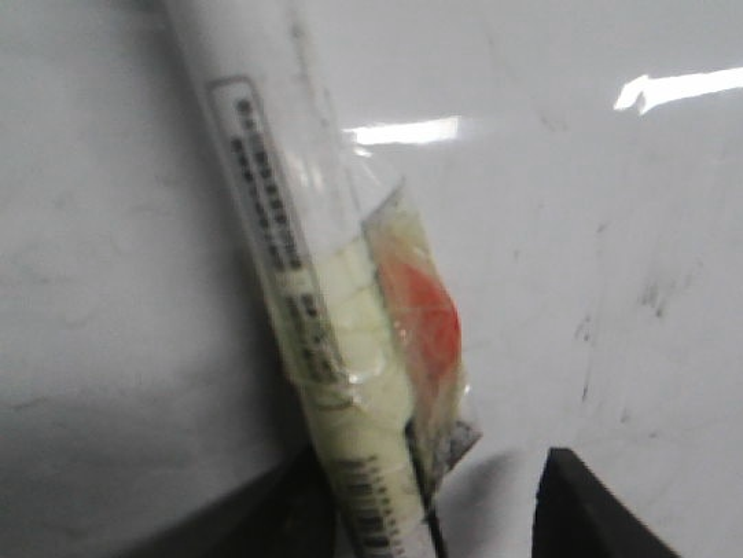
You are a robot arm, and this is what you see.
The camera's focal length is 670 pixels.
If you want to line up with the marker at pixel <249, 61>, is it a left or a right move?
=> left
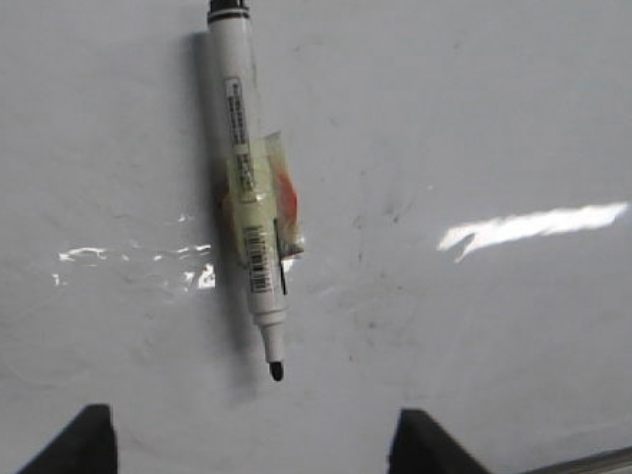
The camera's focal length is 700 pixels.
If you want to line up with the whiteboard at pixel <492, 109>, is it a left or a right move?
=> right
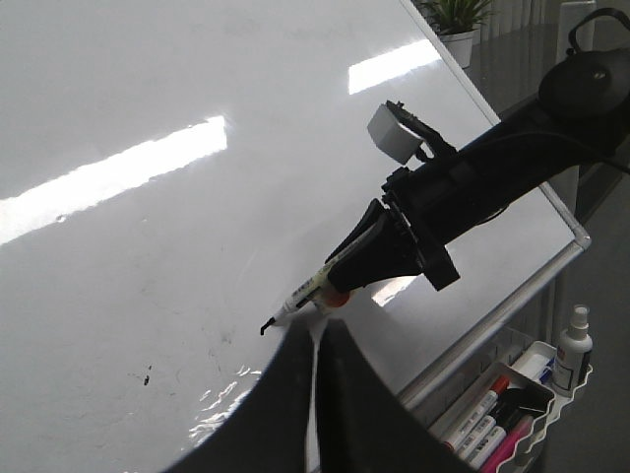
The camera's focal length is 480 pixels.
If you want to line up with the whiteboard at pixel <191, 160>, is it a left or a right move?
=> left
